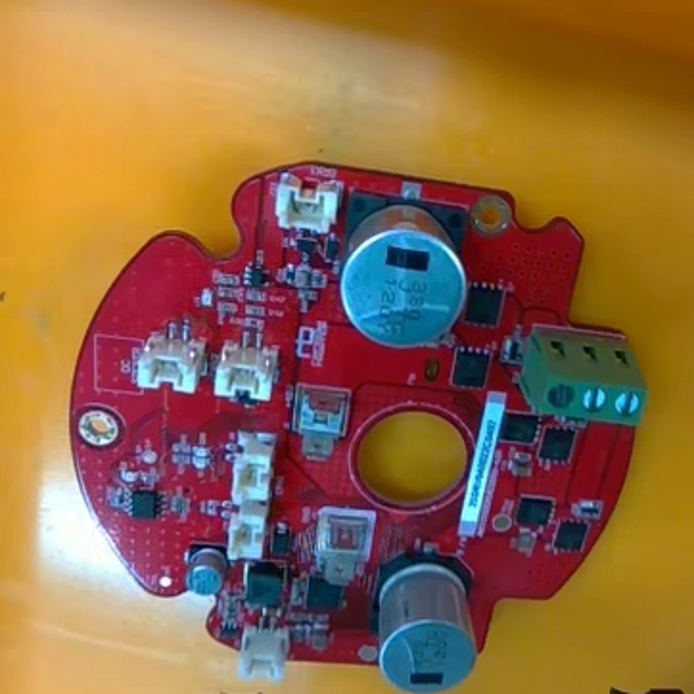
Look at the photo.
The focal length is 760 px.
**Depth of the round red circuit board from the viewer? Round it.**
Roughly 0.12 meters.

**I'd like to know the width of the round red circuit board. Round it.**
Roughly 0.09 meters.

